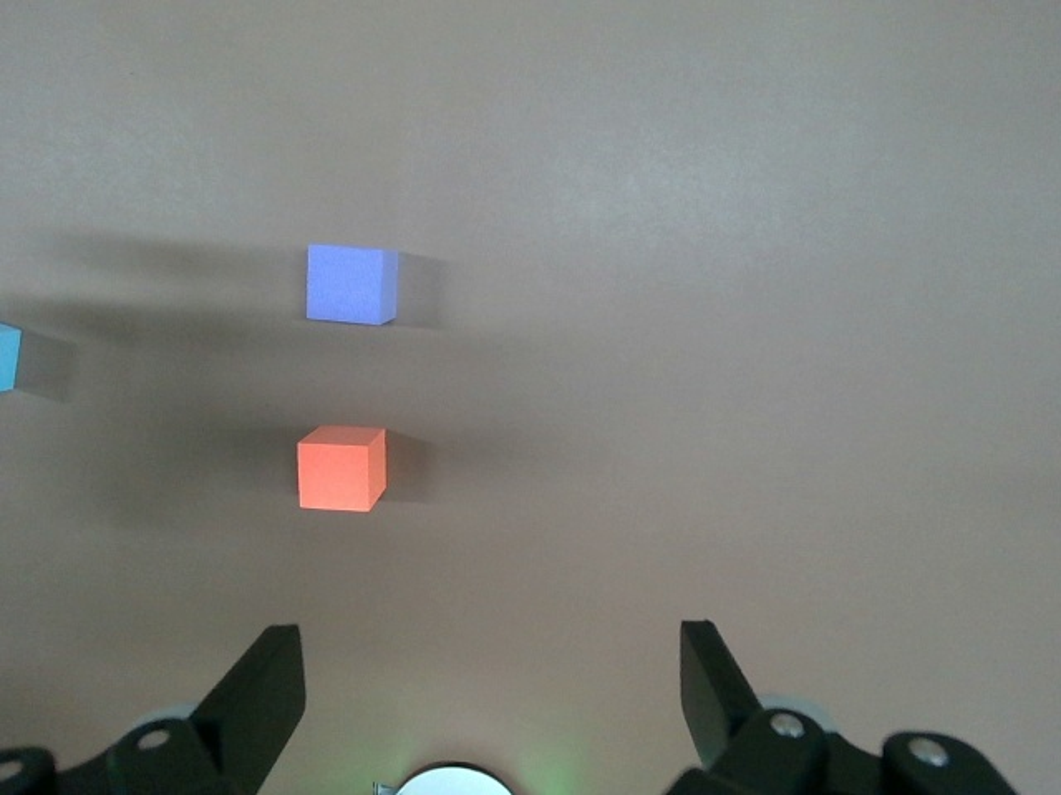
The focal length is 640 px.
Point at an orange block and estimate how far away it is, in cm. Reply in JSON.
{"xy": [342, 467], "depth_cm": 54.8}
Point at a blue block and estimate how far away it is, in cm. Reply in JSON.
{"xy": [9, 358], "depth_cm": 58.5}
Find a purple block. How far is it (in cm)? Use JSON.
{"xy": [352, 282], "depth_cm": 51.1}
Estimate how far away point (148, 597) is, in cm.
65.0
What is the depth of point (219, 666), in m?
0.666
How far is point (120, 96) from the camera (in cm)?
54.3
